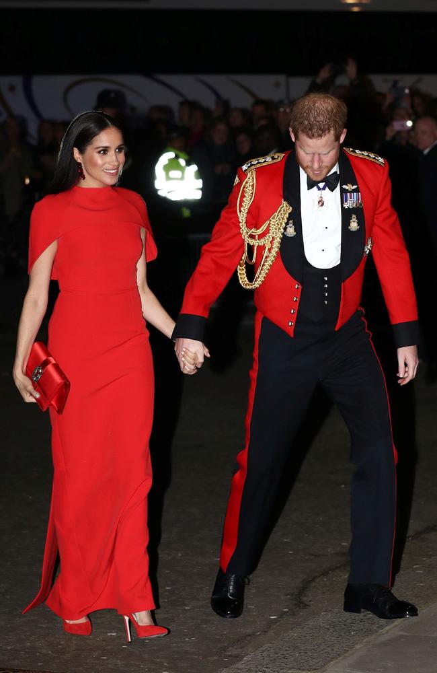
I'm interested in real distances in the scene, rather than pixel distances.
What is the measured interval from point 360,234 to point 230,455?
5808 millimetres

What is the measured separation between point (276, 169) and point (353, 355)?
30.2 inches

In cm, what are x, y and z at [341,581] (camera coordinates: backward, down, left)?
(-1006, 102, -51)

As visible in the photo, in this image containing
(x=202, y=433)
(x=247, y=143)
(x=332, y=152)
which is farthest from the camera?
(x=247, y=143)

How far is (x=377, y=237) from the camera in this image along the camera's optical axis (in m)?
9.02

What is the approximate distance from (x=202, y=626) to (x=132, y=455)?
28.0 inches

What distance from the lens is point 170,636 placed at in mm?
8930

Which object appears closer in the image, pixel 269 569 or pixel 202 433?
pixel 269 569

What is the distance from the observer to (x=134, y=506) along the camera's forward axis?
902 cm

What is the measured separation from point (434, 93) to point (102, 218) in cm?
4108

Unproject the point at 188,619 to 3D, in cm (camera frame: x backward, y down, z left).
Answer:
(-928, 109, 12)

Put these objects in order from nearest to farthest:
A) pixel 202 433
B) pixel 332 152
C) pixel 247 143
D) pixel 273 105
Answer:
1. pixel 332 152
2. pixel 202 433
3. pixel 247 143
4. pixel 273 105

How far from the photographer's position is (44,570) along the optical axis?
9.25 meters

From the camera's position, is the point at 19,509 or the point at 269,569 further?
the point at 19,509

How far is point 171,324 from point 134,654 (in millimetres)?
1413

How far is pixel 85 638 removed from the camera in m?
8.91

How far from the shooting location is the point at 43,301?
9008 millimetres

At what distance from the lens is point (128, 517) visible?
29.6 ft

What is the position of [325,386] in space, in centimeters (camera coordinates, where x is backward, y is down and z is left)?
(-926, 19, -41)

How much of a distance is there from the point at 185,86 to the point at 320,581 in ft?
121

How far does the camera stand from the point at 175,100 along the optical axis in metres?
46.3

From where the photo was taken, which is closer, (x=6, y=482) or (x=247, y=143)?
(x=6, y=482)

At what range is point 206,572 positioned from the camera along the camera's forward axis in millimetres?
10398
